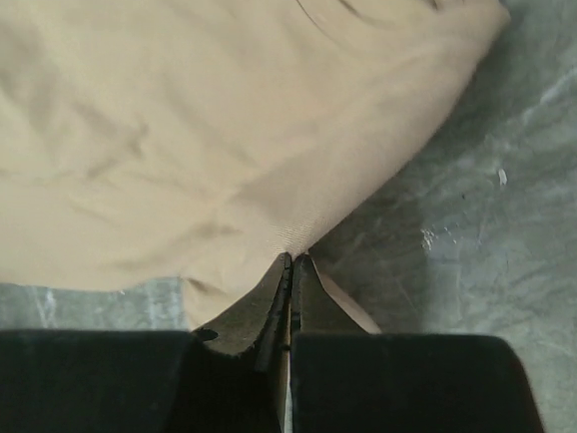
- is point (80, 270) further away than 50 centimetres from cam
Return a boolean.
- False
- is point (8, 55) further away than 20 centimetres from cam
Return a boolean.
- True
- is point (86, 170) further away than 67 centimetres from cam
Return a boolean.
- False
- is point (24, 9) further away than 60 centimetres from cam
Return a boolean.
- False
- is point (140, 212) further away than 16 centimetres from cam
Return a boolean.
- True
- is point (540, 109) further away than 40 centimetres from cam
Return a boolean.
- False
